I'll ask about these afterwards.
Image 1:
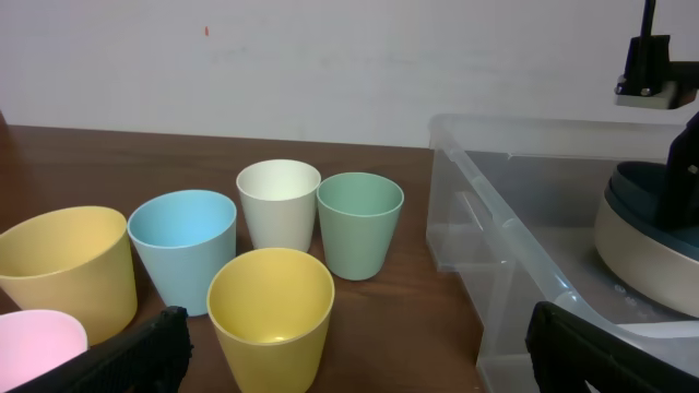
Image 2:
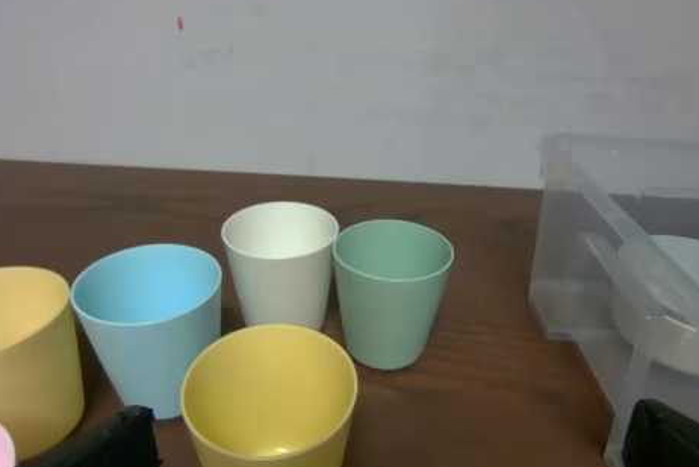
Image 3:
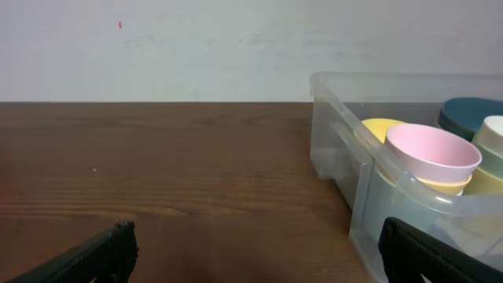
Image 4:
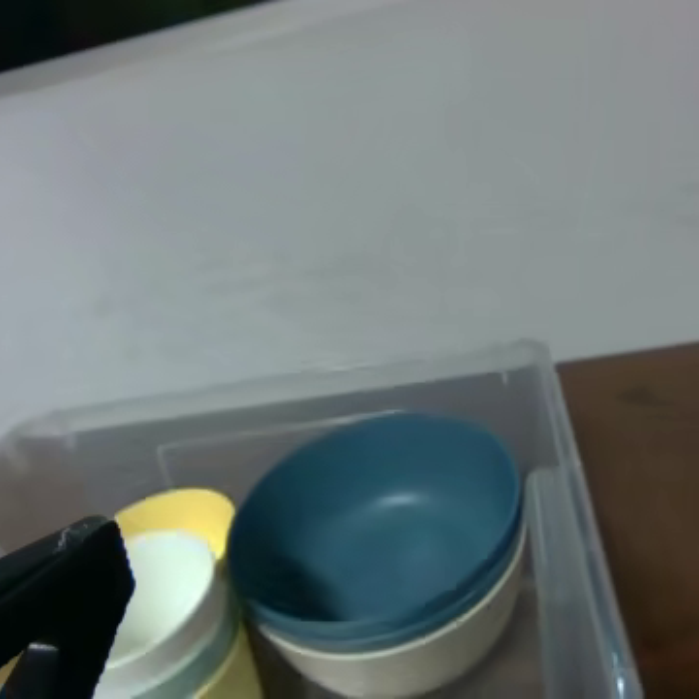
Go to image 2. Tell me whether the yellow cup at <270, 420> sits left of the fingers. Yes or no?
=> Yes.
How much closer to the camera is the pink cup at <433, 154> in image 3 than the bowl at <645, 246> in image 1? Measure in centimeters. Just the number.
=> 6
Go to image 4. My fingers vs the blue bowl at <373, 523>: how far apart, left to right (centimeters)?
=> 3 to the left
